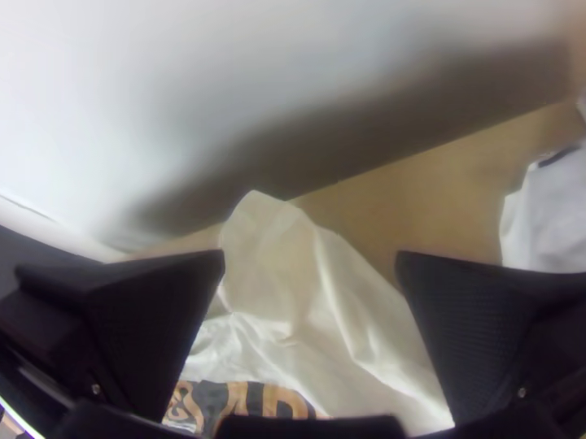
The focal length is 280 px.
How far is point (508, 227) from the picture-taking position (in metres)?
0.168

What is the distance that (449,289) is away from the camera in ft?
0.229

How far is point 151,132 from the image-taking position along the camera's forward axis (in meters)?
0.439

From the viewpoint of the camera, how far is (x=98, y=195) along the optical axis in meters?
0.641

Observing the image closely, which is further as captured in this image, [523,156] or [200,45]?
[200,45]

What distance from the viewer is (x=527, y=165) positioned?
173 millimetres

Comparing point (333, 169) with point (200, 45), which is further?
point (333, 169)

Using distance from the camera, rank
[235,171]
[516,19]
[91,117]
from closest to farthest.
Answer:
[516,19] < [91,117] < [235,171]

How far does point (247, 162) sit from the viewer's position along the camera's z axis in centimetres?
56.3

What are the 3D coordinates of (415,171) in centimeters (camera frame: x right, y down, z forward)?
(11.0, -4.1, 23.2)

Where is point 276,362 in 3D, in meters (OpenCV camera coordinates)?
(-0.018, 0.143, 0.252)

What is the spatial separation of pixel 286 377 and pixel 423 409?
13.1 centimetres

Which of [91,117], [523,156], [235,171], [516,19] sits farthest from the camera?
[235,171]

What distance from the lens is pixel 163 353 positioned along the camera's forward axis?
0.069 meters

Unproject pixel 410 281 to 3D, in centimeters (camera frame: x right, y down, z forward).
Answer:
(4.2, 2.4, 9.5)

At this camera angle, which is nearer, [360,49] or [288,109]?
[360,49]

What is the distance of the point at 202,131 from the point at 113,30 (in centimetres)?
24.4

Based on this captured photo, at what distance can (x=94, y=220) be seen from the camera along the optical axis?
80.4 centimetres

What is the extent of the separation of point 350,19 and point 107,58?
334mm

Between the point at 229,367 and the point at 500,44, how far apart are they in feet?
1.931

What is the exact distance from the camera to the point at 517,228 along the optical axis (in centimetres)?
15.5

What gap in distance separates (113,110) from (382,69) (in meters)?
0.440

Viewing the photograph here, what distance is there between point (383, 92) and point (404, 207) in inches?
10.30
